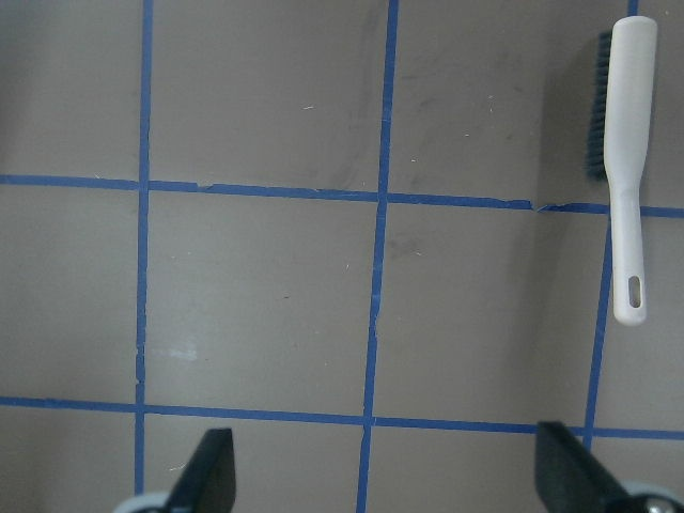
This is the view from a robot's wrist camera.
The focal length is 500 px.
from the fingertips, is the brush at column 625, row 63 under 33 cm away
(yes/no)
no
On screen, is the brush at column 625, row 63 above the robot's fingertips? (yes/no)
yes
